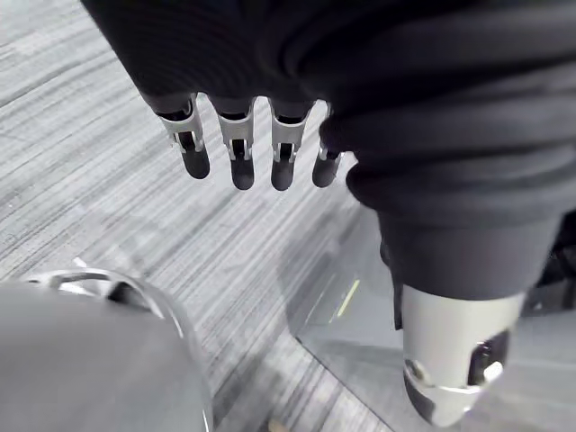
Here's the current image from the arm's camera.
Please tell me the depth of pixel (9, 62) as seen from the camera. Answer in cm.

Approximately 53.4cm.

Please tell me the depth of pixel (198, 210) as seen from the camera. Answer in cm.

Approximately 60.6cm.

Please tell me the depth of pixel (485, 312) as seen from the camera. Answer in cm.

Approximately 5.9cm.

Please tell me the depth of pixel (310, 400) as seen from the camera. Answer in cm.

Approximately 59.4cm.

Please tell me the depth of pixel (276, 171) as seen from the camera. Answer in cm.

Approximately 18.7cm.

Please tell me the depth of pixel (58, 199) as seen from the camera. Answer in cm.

Approximately 50.7cm.

